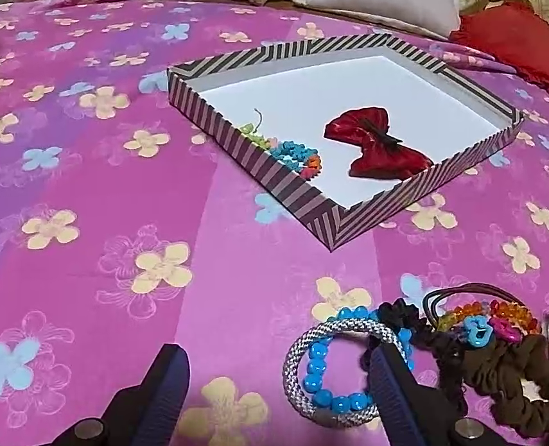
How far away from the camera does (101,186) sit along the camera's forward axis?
0.269 m

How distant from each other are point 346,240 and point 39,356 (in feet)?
0.648

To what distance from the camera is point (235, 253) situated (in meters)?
0.240

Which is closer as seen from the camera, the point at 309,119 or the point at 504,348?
the point at 504,348

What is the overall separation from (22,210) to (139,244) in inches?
4.02

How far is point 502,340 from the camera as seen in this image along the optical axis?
19.0cm

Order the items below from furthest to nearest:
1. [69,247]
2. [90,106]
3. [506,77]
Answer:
[506,77], [90,106], [69,247]

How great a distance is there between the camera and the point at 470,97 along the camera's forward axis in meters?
0.431

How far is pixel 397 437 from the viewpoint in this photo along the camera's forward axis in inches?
3.13

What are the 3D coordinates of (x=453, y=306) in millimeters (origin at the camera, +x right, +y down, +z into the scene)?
(114, 52, 228)

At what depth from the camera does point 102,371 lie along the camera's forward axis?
175 millimetres

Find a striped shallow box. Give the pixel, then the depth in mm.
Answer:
(326, 214), 235 mm

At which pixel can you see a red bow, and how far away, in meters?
[377,143], 0.313 meters

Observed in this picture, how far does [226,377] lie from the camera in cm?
18.3

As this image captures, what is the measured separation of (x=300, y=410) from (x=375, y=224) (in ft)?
0.473

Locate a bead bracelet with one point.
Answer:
(291, 153)

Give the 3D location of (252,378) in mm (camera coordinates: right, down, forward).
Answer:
(-11, 76, 183)

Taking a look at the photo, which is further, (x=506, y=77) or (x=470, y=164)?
(x=506, y=77)

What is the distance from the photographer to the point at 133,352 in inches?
7.28

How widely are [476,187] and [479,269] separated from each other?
104 millimetres
